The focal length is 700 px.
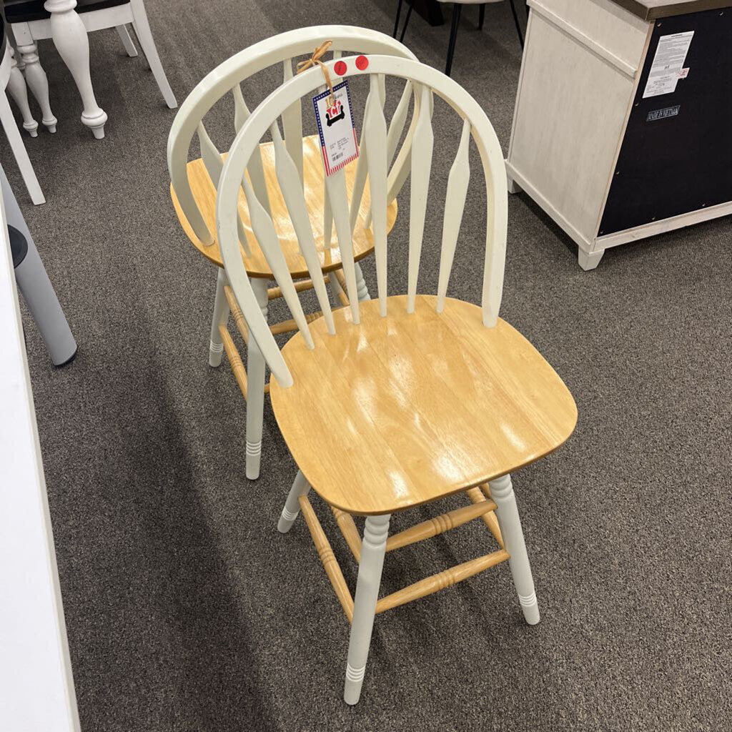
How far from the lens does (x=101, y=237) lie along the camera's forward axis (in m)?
2.26

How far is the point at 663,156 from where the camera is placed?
1.92 meters

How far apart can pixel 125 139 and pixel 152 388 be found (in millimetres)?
1349

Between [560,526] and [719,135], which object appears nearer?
[560,526]

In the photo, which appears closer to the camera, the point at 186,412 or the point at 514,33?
the point at 186,412

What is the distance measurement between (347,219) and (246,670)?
860mm

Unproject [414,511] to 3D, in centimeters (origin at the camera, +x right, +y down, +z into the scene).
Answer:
(11, 32, 156)

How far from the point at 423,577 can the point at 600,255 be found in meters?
1.16

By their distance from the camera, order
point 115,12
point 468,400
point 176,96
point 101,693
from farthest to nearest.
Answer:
point 176,96, point 115,12, point 101,693, point 468,400

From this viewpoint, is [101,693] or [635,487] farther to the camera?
[635,487]

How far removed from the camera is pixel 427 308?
1226mm

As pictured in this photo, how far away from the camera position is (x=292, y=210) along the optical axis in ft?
3.31

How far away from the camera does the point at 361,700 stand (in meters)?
1.27

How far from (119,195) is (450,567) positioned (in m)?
1.74

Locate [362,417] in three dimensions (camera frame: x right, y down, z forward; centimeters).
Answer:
(0, 8, 105)

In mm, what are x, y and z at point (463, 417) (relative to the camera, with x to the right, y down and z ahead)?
(148, 77, 1054)

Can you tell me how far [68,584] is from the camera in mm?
1439

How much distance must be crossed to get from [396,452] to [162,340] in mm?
1116

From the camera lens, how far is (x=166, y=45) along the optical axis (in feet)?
10.6

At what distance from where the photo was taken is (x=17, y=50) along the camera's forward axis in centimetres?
254

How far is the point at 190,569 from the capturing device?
4.79ft

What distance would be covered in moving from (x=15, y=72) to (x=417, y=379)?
86.6 inches

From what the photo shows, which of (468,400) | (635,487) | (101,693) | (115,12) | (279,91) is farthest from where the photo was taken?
(115,12)
